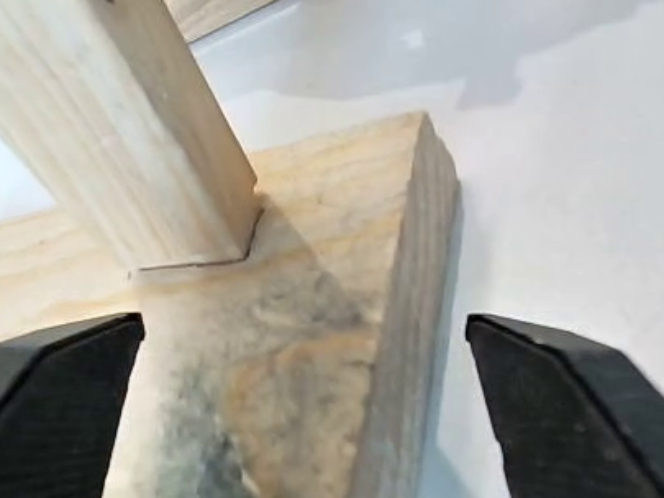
Which is at less depth: pixel [391, 492] or pixel [54, 292]?
Answer: Pixel [391, 492]
How far into the scene is pixel [653, 267], counting from the camera?
Answer: 110 millimetres
Straight-line distance, pixel [218, 140] to pixel [391, 492]?
Answer: 87 millimetres
I need to know: is pixel [218, 140] over 95 millimetres from the camera?
Answer: Yes
For this image, determine the depth of pixel [23, 274].
Answer: 154 millimetres
